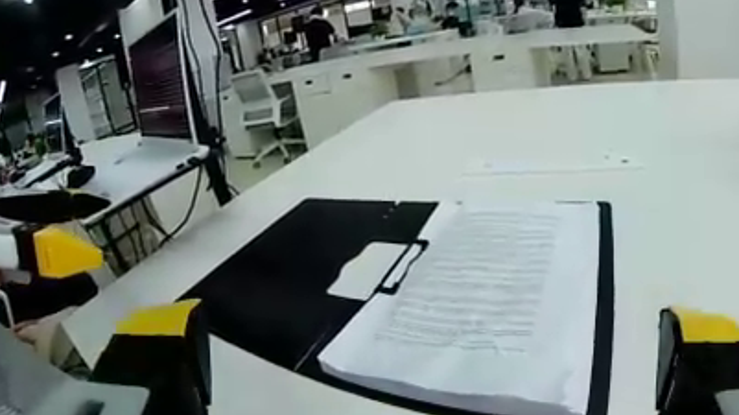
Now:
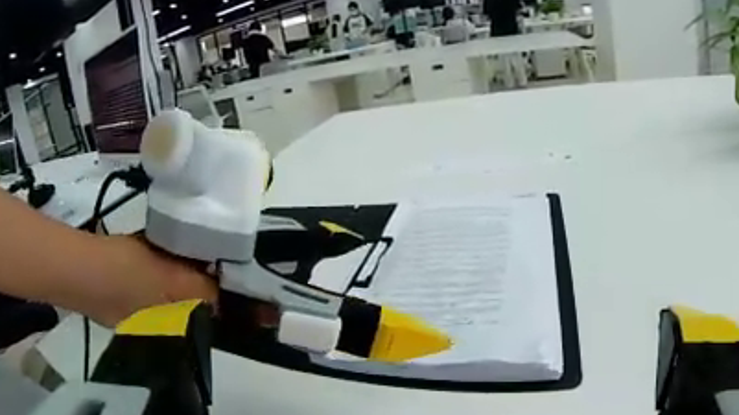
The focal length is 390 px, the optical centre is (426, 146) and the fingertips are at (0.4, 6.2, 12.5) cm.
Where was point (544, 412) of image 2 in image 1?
out of view
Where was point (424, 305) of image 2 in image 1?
[449, 321]
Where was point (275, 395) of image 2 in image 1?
[284, 400]
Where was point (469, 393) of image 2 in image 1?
out of view
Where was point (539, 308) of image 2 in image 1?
[571, 337]
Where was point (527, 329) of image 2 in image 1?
[555, 360]
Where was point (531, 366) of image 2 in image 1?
[551, 407]
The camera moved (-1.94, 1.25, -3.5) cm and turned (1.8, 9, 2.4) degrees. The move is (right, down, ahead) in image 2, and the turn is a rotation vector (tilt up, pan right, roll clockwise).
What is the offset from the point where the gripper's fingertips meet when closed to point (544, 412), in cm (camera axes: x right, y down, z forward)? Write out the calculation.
Match in image 1: out of view, so can't triangulate
Estimated depth ~ 21.8 cm
Right of the camera ~ 8.3 cm
Down from the camera ~ 18.6 cm
Offset = (right, down, depth) - fingertips = (8.3, 18.6, 21.8) - (0.4, 6.2, 12.5) = (7.9, 12.4, 9.3) cm
Between the fingers? no
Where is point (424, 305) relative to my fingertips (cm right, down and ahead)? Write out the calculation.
Match in image 1: (449, 321)
Lens distortion: too large to triangulate
Estimated depth ~ 34.1 cm
Right of the camera ~ -0.2 cm
Down from the camera ~ 14.7 cm
Offset = (right, down, depth) - fingertips = (-0.2, 14.7, 34.1) - (0.4, 6.2, 12.5) = (-0.6, 8.5, 21.6) cm
Between the fingers? no
